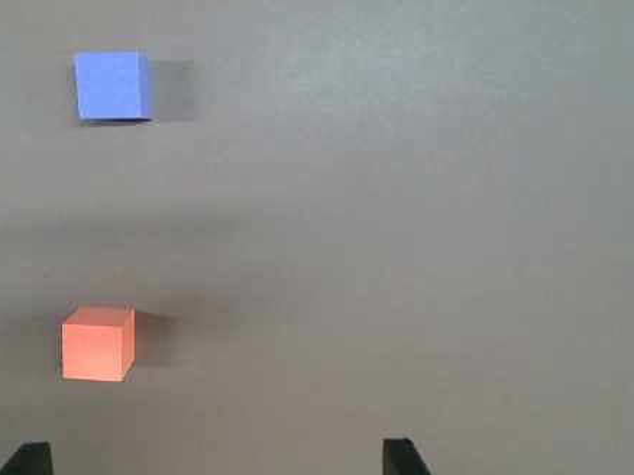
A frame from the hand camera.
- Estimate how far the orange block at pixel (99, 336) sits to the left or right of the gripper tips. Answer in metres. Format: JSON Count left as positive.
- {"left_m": 0.147}
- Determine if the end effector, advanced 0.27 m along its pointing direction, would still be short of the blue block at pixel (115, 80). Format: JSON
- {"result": true}
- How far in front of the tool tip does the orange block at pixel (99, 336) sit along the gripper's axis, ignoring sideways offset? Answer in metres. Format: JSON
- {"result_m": 0.410}
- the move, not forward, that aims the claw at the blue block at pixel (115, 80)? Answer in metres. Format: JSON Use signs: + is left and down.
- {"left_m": 0.116, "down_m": -0.171}
